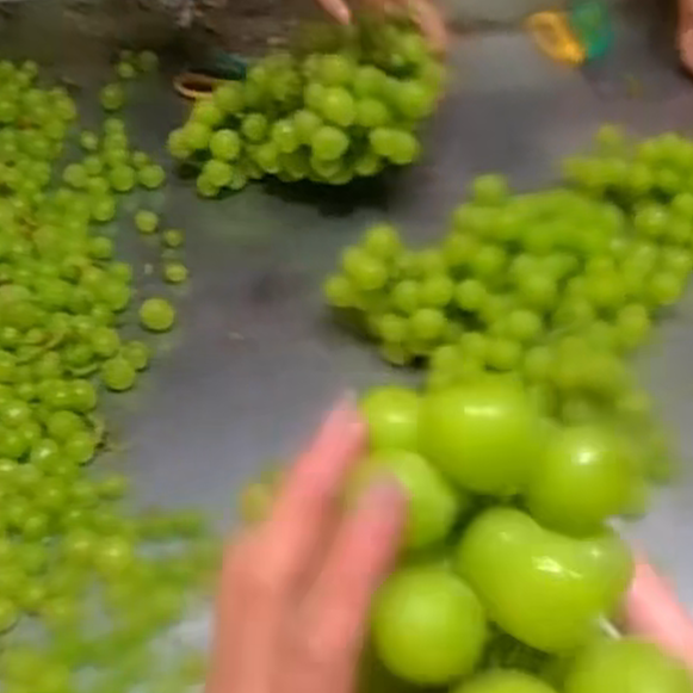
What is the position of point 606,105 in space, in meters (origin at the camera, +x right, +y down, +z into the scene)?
(0.305, -0.280, 1.128)

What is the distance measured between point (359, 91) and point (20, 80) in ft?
1.423

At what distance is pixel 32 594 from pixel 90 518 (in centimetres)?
6.5

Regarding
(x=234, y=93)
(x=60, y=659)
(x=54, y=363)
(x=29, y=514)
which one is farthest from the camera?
(x=234, y=93)

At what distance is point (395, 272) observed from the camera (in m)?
0.719

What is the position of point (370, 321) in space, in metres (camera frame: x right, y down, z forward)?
(0.019, -0.019, 0.744)

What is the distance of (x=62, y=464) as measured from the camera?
69.4cm

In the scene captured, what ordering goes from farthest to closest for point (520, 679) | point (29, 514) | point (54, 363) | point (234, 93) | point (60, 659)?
point (234, 93), point (54, 363), point (29, 514), point (60, 659), point (520, 679)

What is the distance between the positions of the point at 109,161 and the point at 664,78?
2.110 ft

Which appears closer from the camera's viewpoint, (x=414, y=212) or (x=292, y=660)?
(x=292, y=660)

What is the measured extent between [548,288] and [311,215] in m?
0.265

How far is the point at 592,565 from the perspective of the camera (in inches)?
8.65

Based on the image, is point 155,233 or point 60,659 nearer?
point 60,659

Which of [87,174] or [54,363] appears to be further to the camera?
[87,174]

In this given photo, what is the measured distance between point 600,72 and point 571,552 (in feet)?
3.268

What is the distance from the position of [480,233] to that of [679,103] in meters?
0.541

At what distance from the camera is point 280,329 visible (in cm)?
79.9

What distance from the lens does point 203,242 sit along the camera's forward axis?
2.875 feet

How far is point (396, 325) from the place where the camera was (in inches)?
28.66

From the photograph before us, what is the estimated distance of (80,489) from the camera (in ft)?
2.230

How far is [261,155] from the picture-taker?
890 mm

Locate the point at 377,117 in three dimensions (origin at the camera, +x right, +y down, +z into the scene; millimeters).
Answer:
(26, -193, 818)

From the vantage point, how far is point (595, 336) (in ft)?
2.363
